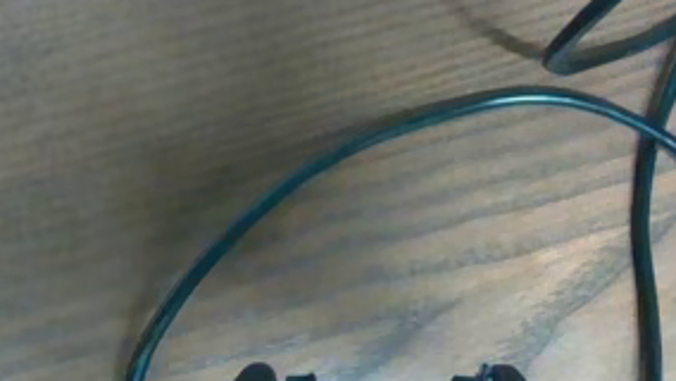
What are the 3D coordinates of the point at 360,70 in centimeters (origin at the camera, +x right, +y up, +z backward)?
(0.7, 3.6, -23.1)

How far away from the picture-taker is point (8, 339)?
20.8 cm

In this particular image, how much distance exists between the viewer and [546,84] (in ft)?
0.771

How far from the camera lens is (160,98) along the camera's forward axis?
8.81 inches

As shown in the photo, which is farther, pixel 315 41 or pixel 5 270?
pixel 315 41

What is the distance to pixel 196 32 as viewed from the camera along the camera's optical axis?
229 millimetres

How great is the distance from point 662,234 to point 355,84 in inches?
4.05

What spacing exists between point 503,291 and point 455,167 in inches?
1.50

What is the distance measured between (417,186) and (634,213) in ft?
0.218

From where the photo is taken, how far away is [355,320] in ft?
0.710

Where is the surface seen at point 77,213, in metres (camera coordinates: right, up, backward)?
(-0.071, -0.006, -0.216)

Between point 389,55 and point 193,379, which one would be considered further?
point 389,55

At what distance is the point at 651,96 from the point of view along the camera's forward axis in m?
0.238

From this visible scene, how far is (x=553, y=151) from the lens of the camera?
9.10 inches

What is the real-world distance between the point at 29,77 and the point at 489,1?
0.455 feet

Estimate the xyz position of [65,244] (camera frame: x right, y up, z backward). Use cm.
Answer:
(-7.3, -1.4, -21.4)

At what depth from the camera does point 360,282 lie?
0.219 metres

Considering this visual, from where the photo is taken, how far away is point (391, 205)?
224 millimetres

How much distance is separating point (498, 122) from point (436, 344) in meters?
0.068
